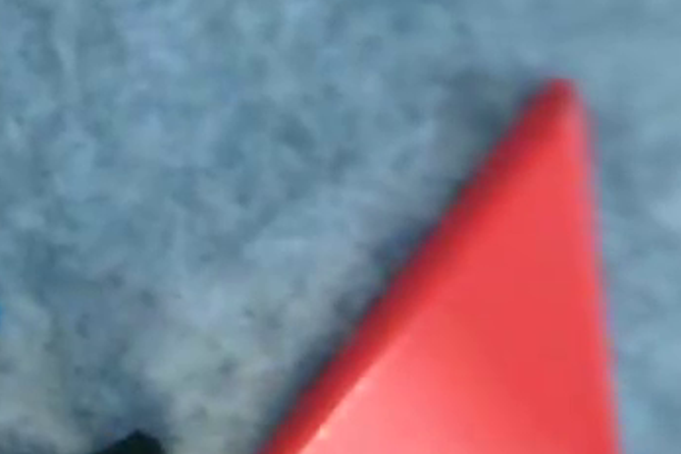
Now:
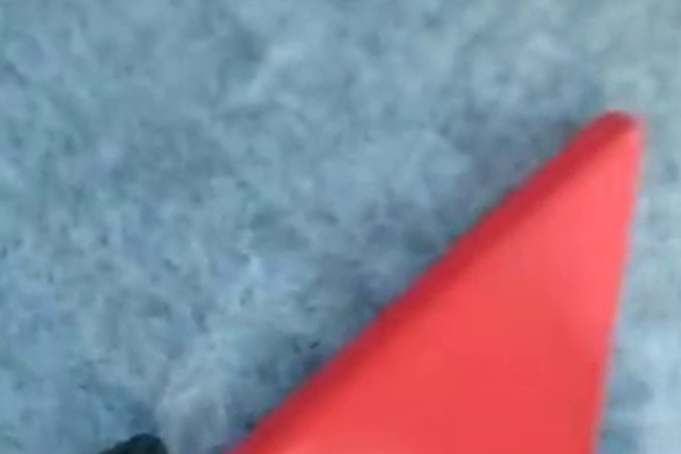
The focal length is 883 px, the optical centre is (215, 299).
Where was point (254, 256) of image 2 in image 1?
[432, 119]
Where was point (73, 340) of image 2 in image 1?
[187, 137]
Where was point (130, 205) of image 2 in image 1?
[318, 3]
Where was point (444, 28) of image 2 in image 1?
out of view
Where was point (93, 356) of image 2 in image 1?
[198, 163]
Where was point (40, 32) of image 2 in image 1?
out of view
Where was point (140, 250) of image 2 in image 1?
[305, 62]
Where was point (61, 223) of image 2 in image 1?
out of view
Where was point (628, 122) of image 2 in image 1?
moved
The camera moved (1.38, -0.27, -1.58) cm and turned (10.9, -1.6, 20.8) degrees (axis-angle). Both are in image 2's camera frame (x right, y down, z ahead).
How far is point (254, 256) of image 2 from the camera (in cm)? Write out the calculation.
Match in image 1: (432, 119)
Lens distortion: small
Corrected for the turn = (432, 119) rotated by (-10.9, 1.6, -20.8) degrees = (405, 217)
Disparity in x = 405 − 254 = 151 px
Pixels from centre = 405 − 215 = 190 px
Depth = (focal length × move right − pixels from centre × move ahead) ÷ disparity = (883 × 1.38 − 190 × (-1.58)) ÷ 151 = (1218.54 − (-300.2)) ÷ 151 = 1518.74 ÷ 151 = 10.1 cm
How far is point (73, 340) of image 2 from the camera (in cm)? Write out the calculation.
Match in image 1: (187, 137)
Lens distortion: small
Corrected for the turn = (187, 137) rotated by (-10.9, 1.6, -20.8) degrees = (187, 319)
Disparity in x = 187 − 73 = 114 px
Pixels from centre = 187 − 215 = -28 px
Depth = (focal length × move right − pixels from centre × move ahead) ÷ disparity = (883 × 1.38 − (-28) × (-1.58)) ÷ 114 = (1218.54 − 44.24) ÷ 114 = 1174.3 ÷ 114 = 10.3 cm
